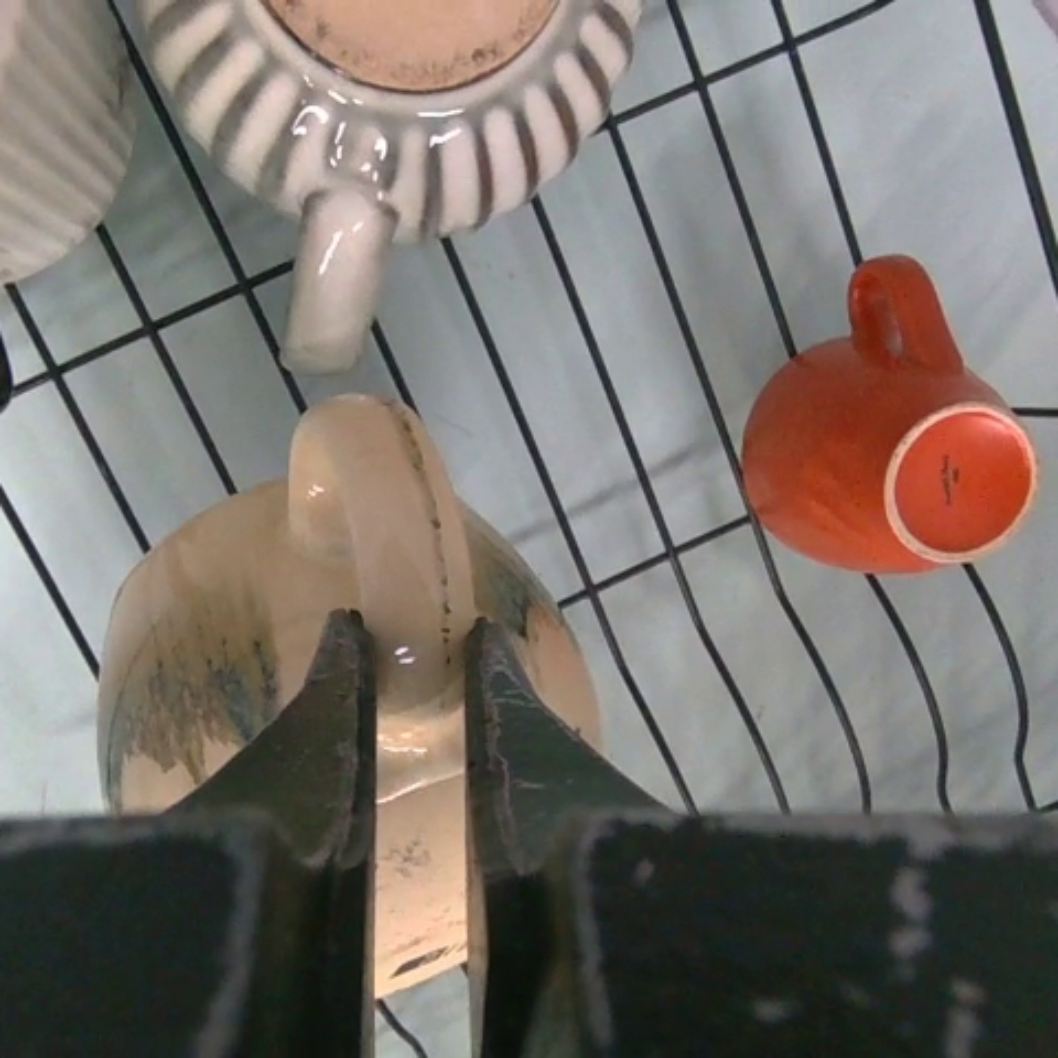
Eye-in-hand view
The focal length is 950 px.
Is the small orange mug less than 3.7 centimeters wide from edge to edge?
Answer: No
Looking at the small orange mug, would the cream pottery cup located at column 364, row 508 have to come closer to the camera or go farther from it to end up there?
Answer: farther
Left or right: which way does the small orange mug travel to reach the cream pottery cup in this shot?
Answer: left
